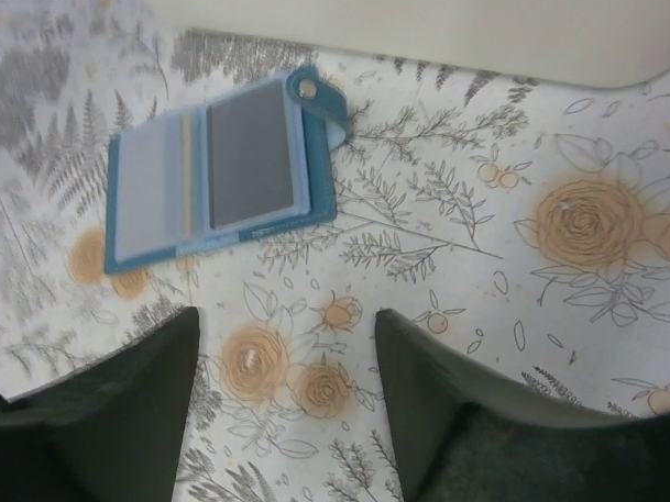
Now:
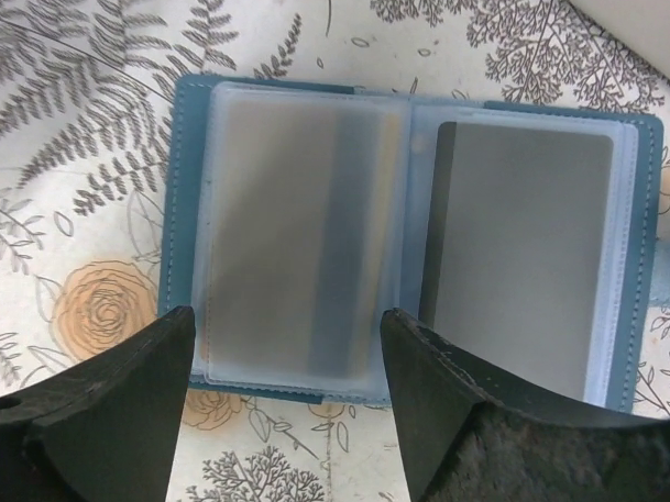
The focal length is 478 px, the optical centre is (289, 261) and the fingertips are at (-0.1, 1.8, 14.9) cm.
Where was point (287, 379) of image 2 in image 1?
[158, 249]
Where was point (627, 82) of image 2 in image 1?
[299, 55]
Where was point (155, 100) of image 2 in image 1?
[105, 155]
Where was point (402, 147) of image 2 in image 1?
[193, 127]
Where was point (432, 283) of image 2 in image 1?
[213, 178]
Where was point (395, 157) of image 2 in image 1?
[190, 132]
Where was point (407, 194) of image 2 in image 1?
[198, 144]
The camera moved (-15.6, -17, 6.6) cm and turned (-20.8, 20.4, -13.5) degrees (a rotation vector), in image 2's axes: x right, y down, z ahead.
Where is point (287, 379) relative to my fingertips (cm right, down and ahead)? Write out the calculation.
In image 1: (158, 249)
Lens distortion: small
With the camera's turn undone = (158, 249) rotated by (20.8, -20.4, 13.5) degrees = (-49, -22)
Disparity in y = -22 - 379 = -401 px
Pixels from centre = -22 - 261 = -283 px
Depth = (focal length * move down - pixels from centre * move ahead) / disparity = (478 * (-17) - (-283) * 6.6) / (-401) = (-8126 - (-1867.8)) / (-401) = -6258.2 / (-401) = 15.6 cm
Right of the camera = (x - centre x) * depth / focal length = (287 - 289) * 15.6 / 478 = -0.1 cm
Down from the camera = (y - centre y) * depth / focal length = (379 - 261) * 15.6 / 478 = 3.9 cm
From the fingertips = (right, down, depth) - fingertips = (-0.1, 3.9, 15.6) - (-0.1, 1.8, 14.9) = (0.0, 2.1, 0.7) cm
Between the fingers? no
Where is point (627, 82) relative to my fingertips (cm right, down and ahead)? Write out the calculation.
In image 1: (299, 55)
Lens distortion: small
With the camera's turn undone = (299, 55) rotated by (20.8, -20.4, 13.5) degrees = (191, -231)
Disparity in x = 191 - 627 = -436 px
Pixels from centre = 191 - 289 = -98 px
Depth = (focal length * move right - pixels from centre * move ahead) / disparity = (478 * (-15.6) - (-98) * 6.6) / (-436) = (-7456.8 - (-646.8)) / (-436) = -6810 / (-436) = 15.6 cm
Right of the camera: about 11.2 cm
Down from the camera: about -5.9 cm
From the fingertips = (right, down, depth) - fingertips = (11.2, -5.9, 15.6) - (-0.1, 1.8, 14.9) = (11.3, -7.7, 0.7) cm
Between the fingers? no
